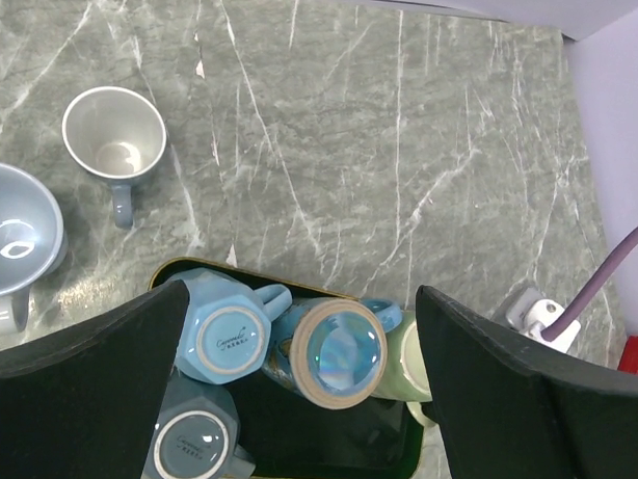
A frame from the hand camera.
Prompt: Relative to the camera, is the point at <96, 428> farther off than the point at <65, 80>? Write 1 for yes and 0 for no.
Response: 0

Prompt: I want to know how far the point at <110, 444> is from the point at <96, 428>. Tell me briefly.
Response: Around 0.4 inches, point to point.

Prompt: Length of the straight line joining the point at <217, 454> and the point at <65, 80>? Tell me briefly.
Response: Roughly 13.4 inches in a straight line.

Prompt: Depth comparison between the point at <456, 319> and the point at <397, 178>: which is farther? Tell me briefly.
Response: the point at <397, 178>

